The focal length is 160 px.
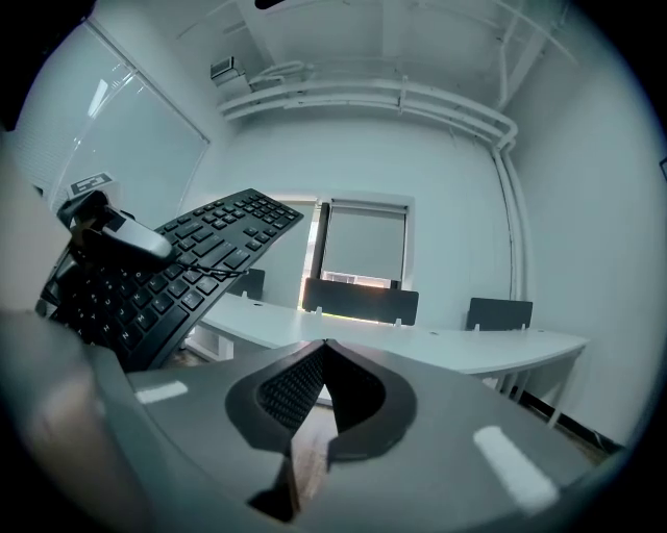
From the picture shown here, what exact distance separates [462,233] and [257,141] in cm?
232.6

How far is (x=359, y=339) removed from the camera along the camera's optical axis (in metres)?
0.67

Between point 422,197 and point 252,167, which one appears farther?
point 252,167

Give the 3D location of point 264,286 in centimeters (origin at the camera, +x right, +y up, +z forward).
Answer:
(-60.4, -21.1, 133.4)

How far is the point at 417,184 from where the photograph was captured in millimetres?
1172

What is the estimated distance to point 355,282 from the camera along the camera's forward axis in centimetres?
141.1

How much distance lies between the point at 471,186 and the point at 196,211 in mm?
1889

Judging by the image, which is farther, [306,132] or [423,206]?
[306,132]

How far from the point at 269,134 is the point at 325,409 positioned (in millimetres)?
2693

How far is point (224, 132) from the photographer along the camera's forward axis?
1.40m

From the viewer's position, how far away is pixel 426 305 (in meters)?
1.04

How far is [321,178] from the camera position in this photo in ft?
4.22

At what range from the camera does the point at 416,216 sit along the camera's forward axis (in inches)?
44.76

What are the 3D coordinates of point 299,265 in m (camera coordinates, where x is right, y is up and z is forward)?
(-0.274, -0.023, 1.320)

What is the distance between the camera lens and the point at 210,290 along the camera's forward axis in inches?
5.07

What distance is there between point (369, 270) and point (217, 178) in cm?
198.4
